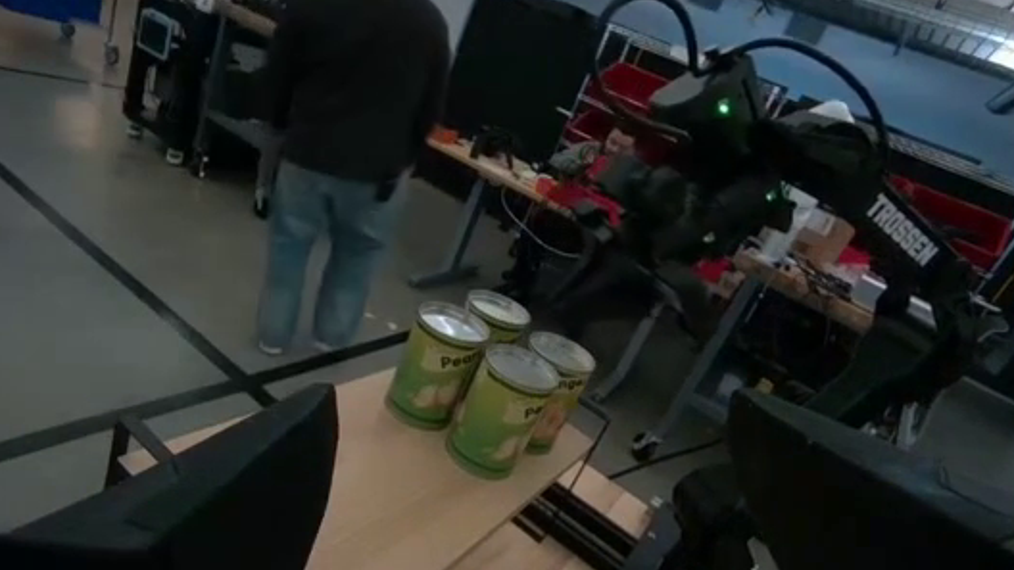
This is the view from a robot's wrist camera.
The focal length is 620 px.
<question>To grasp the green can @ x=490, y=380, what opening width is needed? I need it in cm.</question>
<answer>Best guess: 6.2 centimeters.</answer>
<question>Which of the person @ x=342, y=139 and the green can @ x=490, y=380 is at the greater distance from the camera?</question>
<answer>Looks like the person.</answer>
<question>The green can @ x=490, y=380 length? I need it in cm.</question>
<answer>I'd put the green can @ x=490, y=380 at 11.3 centimeters.</answer>
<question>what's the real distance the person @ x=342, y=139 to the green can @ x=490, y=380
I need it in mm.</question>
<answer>Estimated: 1566 millimeters.</answer>
